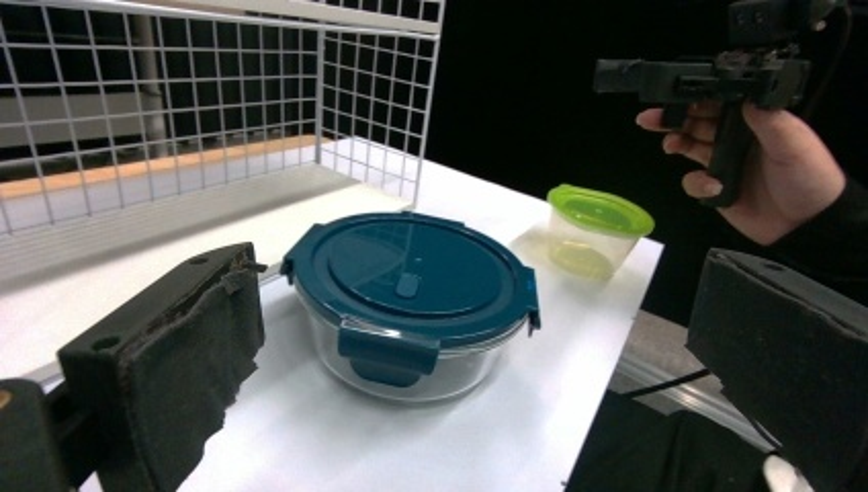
width check, the container seen at (416, 292) vs 25 cm: is it wider No
Which has more distance from the camera: the container seen at (416, 292) or the green lid? green lid
need distance the container seen at (416, 292) to the green lid seen at (604, 208)
Measure in cm. Leave out the unit. 28.5
